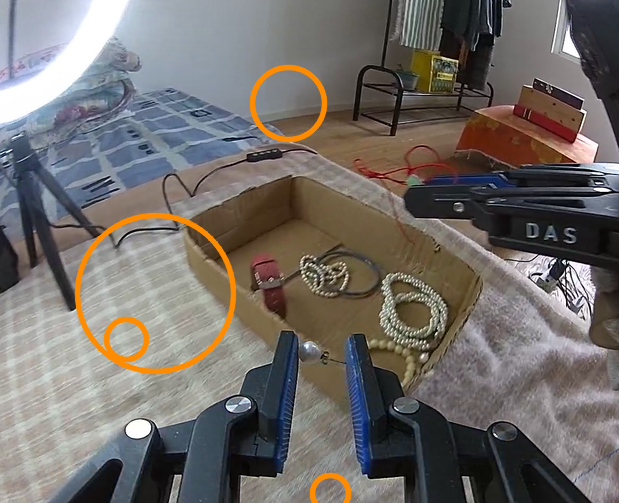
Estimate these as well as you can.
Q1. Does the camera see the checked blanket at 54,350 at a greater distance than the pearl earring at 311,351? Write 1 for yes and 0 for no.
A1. 1

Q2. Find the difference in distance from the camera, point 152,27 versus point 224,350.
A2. Point 152,27 is 0.820 metres farther back.

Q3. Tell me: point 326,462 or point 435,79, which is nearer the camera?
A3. Point 326,462, I think.

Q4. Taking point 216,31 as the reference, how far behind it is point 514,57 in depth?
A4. It's 0.908 metres farther away.

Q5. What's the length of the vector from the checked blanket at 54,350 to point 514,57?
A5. Around 3.482 metres.

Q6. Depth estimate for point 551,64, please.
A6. 1.987 metres from the camera.

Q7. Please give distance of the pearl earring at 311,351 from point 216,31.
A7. approx 1.685 metres

